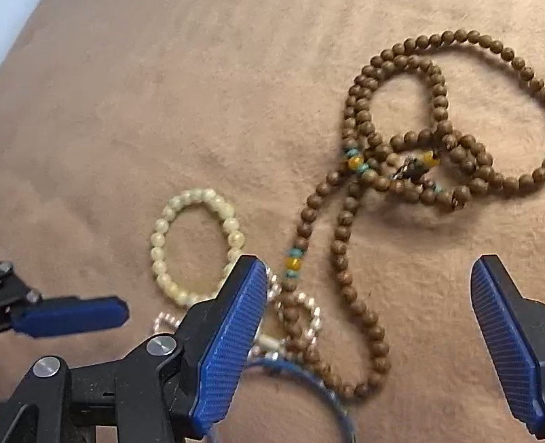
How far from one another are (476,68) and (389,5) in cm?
6.4

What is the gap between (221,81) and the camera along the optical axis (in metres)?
0.232

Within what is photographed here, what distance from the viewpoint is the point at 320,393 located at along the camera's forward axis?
162 millimetres

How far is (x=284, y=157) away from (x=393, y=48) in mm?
75

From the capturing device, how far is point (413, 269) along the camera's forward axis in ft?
0.515

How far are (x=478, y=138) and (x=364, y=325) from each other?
0.299 feet

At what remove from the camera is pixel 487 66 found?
16.1 cm

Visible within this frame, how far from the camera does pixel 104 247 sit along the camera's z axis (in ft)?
0.798

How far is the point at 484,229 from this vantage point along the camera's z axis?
14.7 centimetres

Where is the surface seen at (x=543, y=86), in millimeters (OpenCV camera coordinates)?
(114, -56, 144)

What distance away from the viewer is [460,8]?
0.175m

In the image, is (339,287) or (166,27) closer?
(339,287)

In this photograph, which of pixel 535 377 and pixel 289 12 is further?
pixel 289 12

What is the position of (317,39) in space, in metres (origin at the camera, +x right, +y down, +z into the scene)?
(0.022, -0.097, 0.209)

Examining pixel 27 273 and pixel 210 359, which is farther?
pixel 27 273

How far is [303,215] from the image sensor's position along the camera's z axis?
181 mm

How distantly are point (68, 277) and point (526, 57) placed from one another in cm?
29.4
